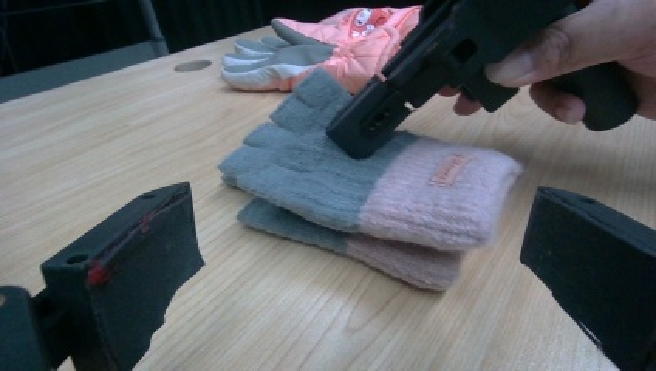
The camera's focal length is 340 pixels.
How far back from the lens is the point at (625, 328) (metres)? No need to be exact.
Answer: 0.07 m
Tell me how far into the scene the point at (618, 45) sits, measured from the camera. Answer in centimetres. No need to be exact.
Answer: 14 cm
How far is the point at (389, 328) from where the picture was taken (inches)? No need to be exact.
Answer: 5 in
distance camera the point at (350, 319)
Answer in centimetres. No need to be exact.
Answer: 14 cm
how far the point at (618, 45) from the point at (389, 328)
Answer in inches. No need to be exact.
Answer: 6 in
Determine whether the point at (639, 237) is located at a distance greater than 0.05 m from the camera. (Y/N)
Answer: Y
